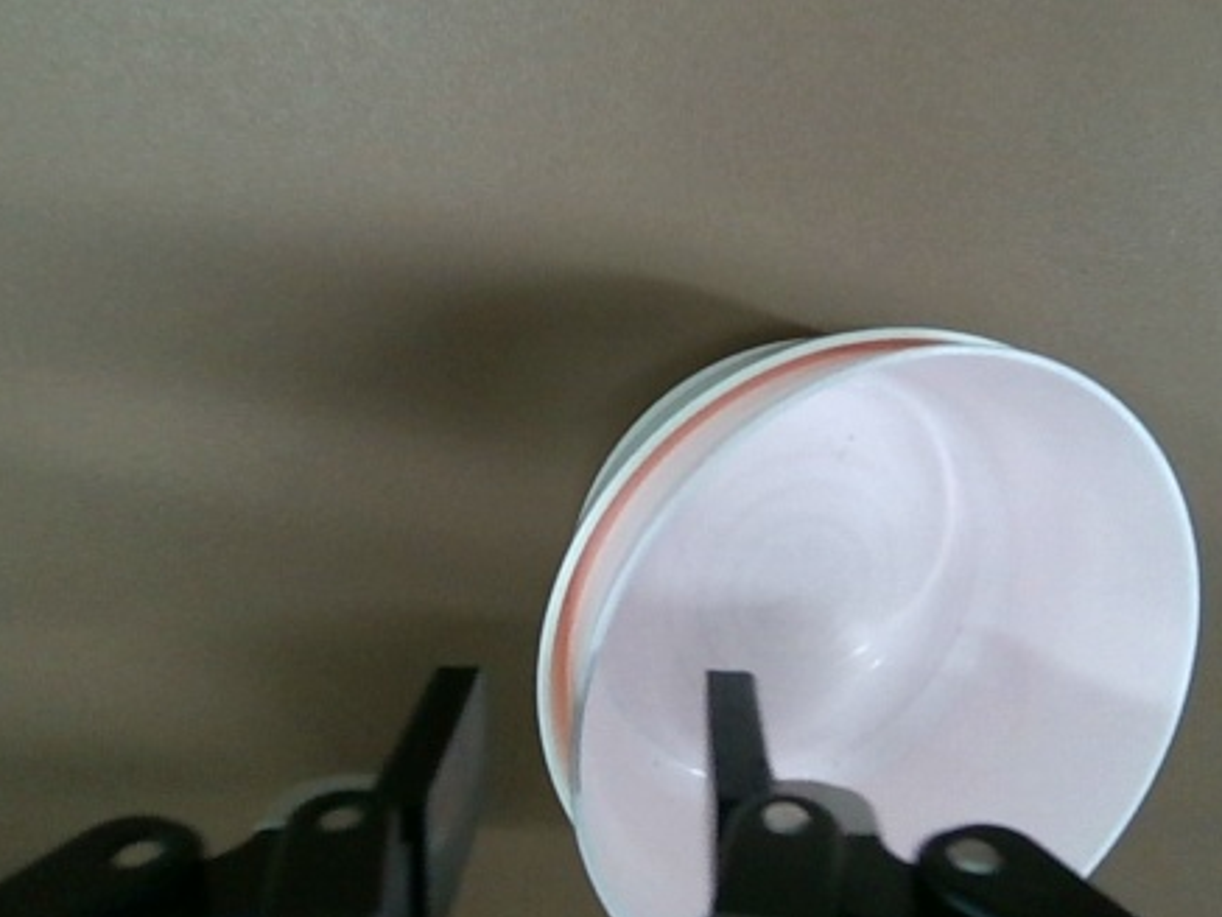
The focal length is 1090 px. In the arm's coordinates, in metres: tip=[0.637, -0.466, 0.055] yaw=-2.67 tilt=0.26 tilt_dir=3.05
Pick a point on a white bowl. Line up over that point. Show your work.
White bowl: at (599, 546)
Spot straight below the gripper: (588, 720)
Gap right in the image ≈ 0.004 m
Gap up in the image ≈ 0.025 m
Image right, in the arm's axes = (cos(yaw), sin(yaw)) = (cos(-2.67), sin(-2.67)) = (-0.891, -0.454)
Image up, in the arm's axes = (-sin(yaw), cos(yaw)) = (0.454, -0.891)
Move = gap right × image right + gap up × image up = 0.004 × (-0.891, -0.454) + 0.025 × (0.454, -0.891) = (0.008, -0.024) m
Target = tip + move = (0.637, -0.466) + (0.008, -0.024) = (0.645, -0.490) m
Length of the move = √(0.008² + (-0.024)²) = 0.025 m
Lined up already (within 0.02 m)? 0.025 ≥ 0.02, so no
